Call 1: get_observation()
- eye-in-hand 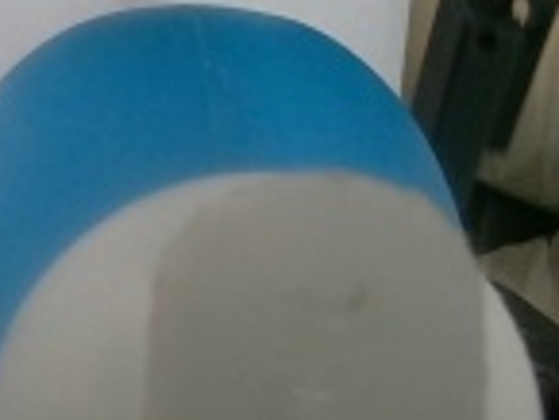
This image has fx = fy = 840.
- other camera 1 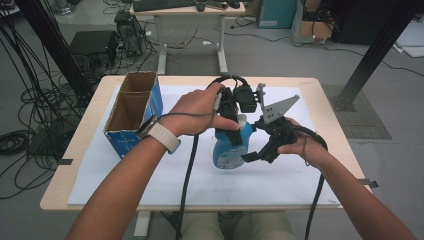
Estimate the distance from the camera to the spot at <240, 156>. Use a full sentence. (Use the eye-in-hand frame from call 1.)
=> The depth of the spot at <240, 156> is 7.2 cm.
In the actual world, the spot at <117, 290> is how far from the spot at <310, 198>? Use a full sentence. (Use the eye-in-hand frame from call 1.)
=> Going straight from the spot at <117, 290> to the spot at <310, 198> covers 1.5 cm.
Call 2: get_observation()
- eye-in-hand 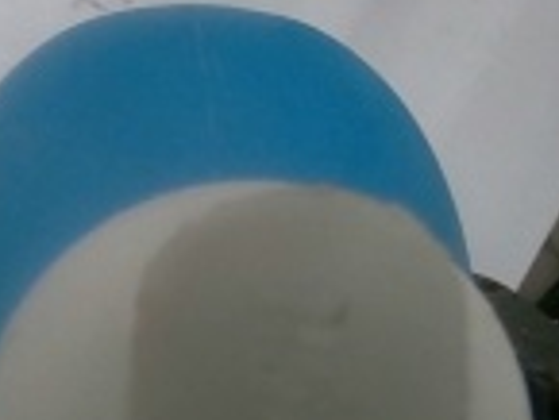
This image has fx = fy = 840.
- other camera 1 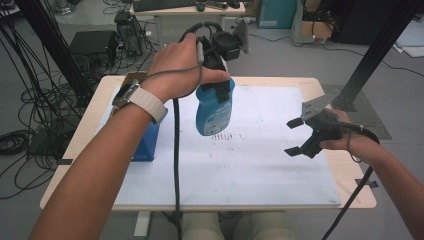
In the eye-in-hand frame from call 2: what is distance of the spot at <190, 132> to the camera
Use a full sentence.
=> Measured from the camera, the spot at <190, 132> is 7.4 cm away.
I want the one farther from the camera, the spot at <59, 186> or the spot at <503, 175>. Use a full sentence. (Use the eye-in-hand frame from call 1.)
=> Of the spot at <59, 186> and the spot at <503, 175>, the more distant from the viewpoint is the spot at <503, 175>.
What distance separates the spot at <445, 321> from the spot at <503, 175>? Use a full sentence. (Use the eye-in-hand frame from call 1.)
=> Going straight from the spot at <445, 321> to the spot at <503, 175> covers 47.2 cm.
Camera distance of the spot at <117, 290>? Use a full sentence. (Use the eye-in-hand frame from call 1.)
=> In camera coordinates, the spot at <117, 290> has a depth of 5.9 cm.
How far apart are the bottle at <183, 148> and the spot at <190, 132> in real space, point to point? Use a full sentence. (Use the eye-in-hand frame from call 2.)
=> Taking depth into account, the bottle at <183, 148> and the spot at <190, 132> are 0.2 cm apart.
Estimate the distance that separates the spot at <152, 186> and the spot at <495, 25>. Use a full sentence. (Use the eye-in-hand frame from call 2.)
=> The Euclidean distance from the spot at <152, 186> to the spot at <495, 25> measures 37.9 cm.
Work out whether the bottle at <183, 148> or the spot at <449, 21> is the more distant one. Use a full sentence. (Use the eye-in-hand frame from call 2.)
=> Of the bottle at <183, 148> and the spot at <449, 21>, the more remote from the camera is the spot at <449, 21>.
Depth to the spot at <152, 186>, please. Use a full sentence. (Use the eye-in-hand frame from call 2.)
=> The spot at <152, 186> has a depth from the camera of 6.9 cm.
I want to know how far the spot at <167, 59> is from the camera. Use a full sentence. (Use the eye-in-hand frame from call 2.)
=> The distance from the camera to the spot at <167, 59> comes out to 8.3 cm.
